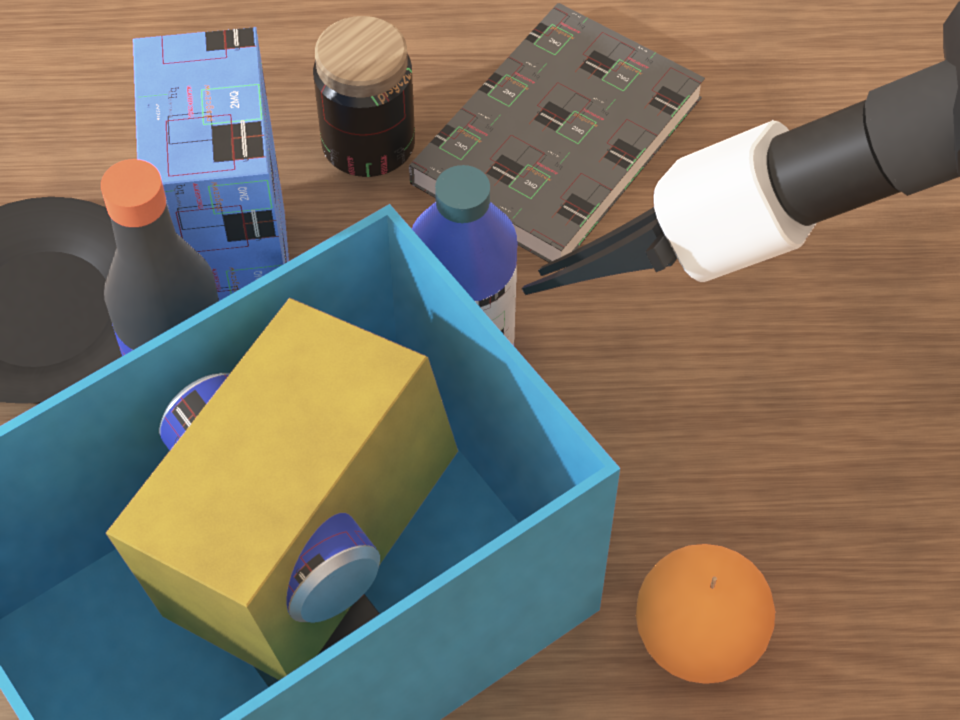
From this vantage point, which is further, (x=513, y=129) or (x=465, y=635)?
(x=513, y=129)

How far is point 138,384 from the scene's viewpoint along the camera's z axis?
92.0 centimetres

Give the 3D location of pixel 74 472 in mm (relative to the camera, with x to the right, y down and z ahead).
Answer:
(-216, 60, 943)

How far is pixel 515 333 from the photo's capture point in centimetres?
111.2

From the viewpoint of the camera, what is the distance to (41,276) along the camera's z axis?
1.130 m

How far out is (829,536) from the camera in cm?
103.8

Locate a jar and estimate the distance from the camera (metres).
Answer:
[364,96], 1.105 metres

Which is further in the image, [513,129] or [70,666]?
[513,129]

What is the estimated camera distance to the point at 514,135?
1.170 metres

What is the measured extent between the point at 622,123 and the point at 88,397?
0.439 m

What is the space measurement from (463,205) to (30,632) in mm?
345

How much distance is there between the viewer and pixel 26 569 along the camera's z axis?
3.229 feet

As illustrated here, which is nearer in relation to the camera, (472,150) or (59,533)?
(59,533)

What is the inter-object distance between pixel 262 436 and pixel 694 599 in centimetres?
24.8

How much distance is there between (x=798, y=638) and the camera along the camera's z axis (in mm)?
1004

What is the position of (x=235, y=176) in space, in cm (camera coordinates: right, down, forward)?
(-13.2, -9.9, 95.5)

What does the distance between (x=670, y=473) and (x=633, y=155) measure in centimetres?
22.7

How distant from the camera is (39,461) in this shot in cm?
91.5
